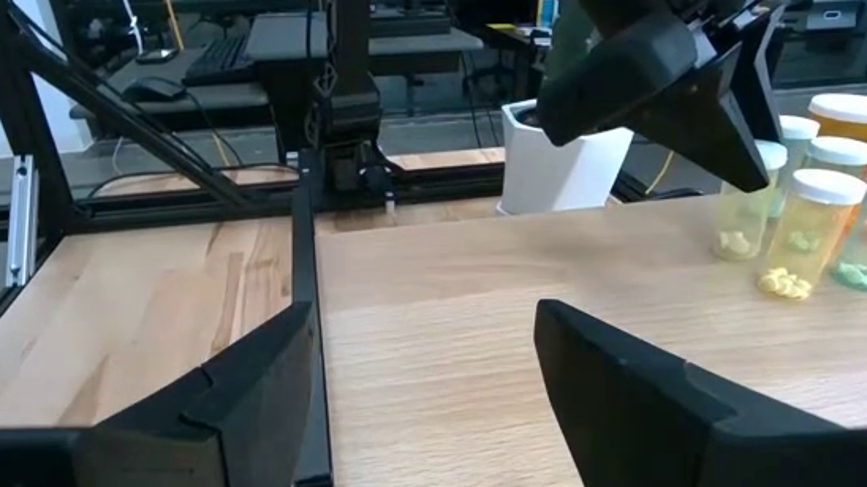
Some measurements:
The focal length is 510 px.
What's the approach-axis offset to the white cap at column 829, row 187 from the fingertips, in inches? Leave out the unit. 5
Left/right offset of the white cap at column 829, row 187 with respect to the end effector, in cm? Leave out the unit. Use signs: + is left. -18
